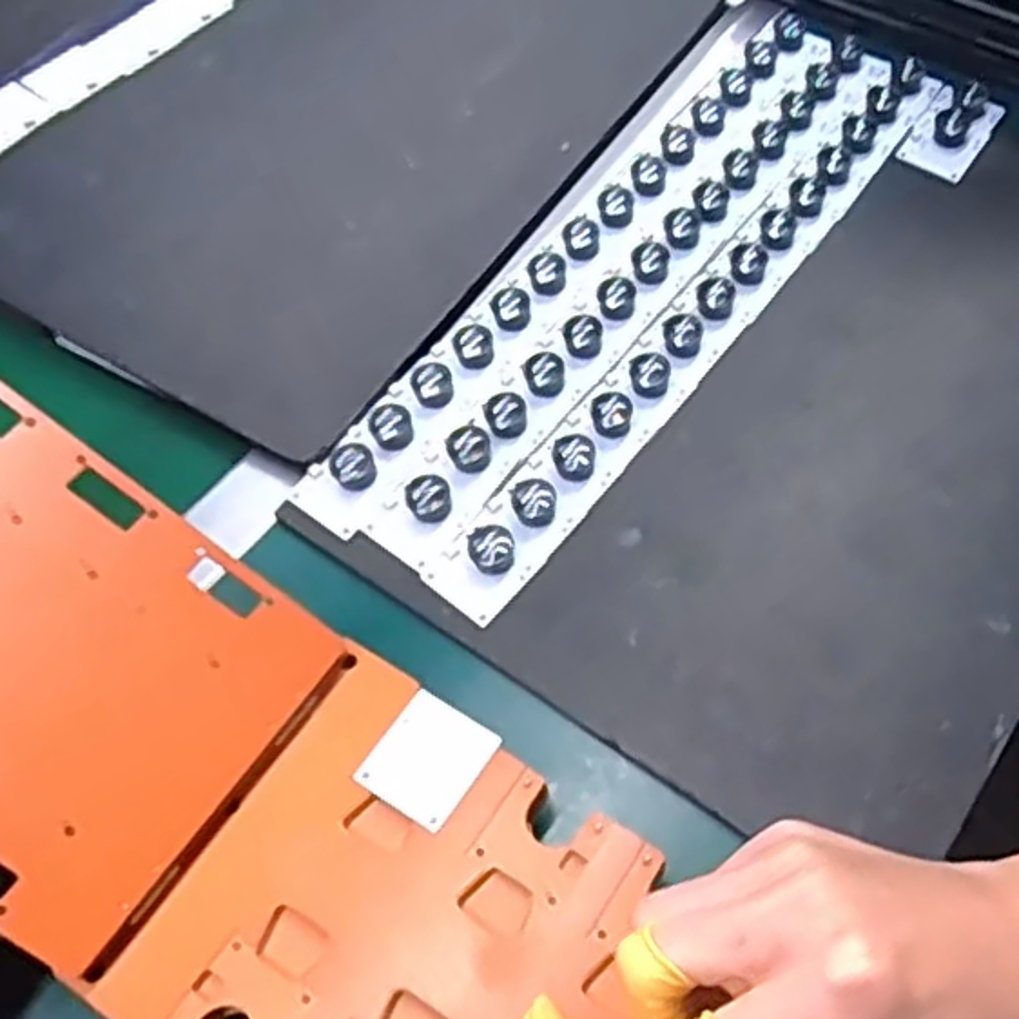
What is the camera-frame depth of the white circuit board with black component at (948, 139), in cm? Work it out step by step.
Edge pixels: (987, 97), (934, 176)
True size across the line of sight ~ 6.2 cm
Size in the image = sqrt((987 - 934)**2 + (176 - 97)**2) = 95 px
Focal length ~ 1050 px
Depth = focal length * true size / size in the image = 1050 * 6.2 / 95 = 68.5 cm
